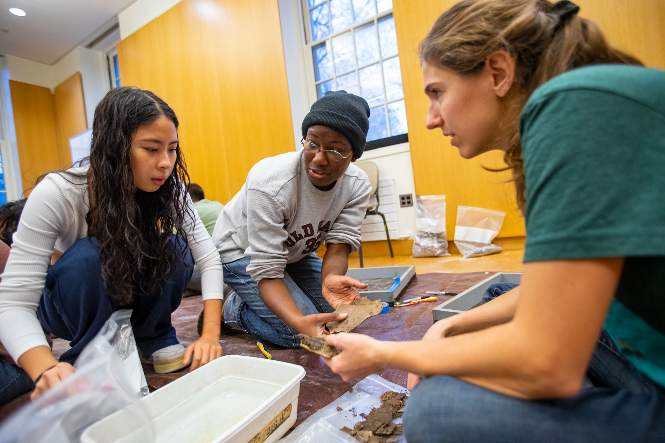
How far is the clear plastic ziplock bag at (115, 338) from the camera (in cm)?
122.6
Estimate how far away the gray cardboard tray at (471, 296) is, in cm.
169.2
